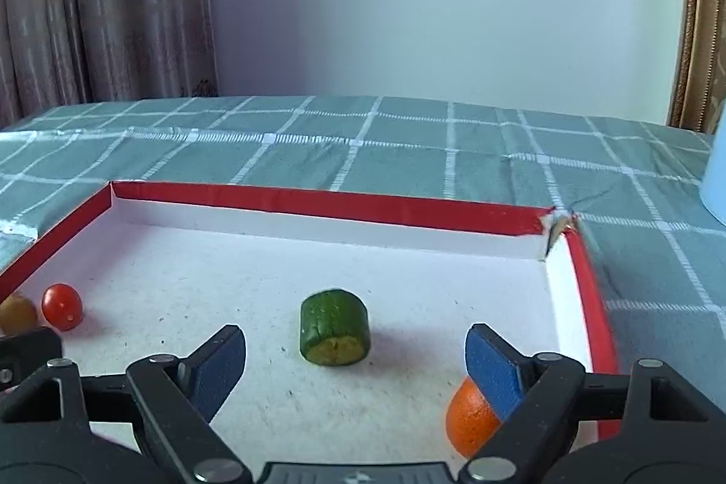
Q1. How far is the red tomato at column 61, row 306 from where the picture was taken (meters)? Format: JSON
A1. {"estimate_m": 0.222}

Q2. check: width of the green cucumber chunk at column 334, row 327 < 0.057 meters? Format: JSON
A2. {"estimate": true}

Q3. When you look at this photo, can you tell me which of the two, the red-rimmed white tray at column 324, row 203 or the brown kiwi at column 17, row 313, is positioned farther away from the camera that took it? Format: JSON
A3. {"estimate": "red-rimmed white tray"}

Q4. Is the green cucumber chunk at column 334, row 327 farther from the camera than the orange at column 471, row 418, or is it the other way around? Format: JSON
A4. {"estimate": "green cucumber chunk"}

